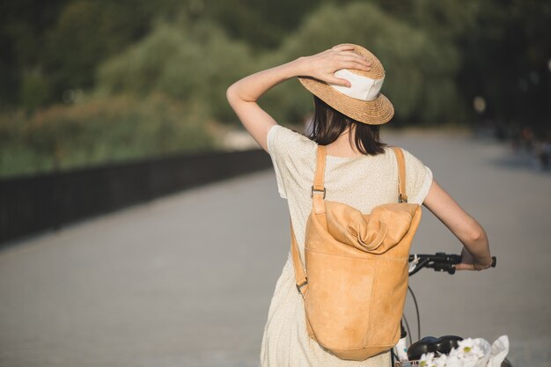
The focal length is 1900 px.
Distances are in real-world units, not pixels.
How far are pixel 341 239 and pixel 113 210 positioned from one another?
29069 mm

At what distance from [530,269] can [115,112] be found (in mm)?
35695

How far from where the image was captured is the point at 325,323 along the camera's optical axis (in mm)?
5285

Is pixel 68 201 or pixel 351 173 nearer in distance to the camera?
pixel 351 173

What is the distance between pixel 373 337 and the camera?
5.30m

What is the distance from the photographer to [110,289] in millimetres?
18141

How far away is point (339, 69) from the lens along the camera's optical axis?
217 inches

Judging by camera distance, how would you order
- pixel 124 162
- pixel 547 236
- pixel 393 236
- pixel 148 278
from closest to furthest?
pixel 393 236, pixel 148 278, pixel 547 236, pixel 124 162

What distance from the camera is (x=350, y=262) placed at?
5.17 m

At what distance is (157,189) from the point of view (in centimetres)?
3969

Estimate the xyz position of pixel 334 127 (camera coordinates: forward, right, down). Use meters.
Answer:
(5.63, 0.17, -0.17)

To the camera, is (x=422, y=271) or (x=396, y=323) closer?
(x=396, y=323)

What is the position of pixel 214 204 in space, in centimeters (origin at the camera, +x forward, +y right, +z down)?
(3719, -120, 41)

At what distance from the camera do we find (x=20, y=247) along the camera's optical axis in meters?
24.6

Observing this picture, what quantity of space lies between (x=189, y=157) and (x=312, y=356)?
130ft

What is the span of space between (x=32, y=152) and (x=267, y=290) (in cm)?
2573

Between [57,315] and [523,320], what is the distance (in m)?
3.91

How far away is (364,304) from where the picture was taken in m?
5.21

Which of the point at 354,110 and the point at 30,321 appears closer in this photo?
the point at 354,110

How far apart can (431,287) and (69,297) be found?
3.38m

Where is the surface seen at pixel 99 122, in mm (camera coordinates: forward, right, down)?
(53125, -4926, -1695)

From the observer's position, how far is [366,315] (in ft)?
17.2

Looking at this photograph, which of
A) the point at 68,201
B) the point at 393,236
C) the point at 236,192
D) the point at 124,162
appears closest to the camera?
the point at 393,236
